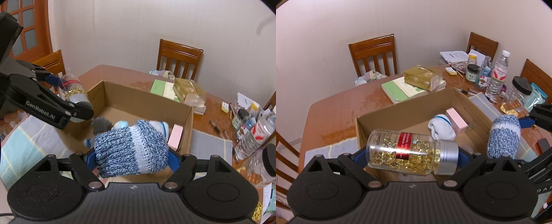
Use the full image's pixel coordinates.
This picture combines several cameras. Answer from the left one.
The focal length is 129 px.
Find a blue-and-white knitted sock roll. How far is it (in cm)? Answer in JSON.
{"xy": [131, 150], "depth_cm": 11.1}
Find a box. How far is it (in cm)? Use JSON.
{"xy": [138, 101], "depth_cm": 39.0}
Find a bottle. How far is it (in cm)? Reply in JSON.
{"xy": [74, 89], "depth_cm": 17.8}
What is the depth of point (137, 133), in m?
0.116
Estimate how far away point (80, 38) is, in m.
1.287
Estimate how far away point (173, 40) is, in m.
0.939
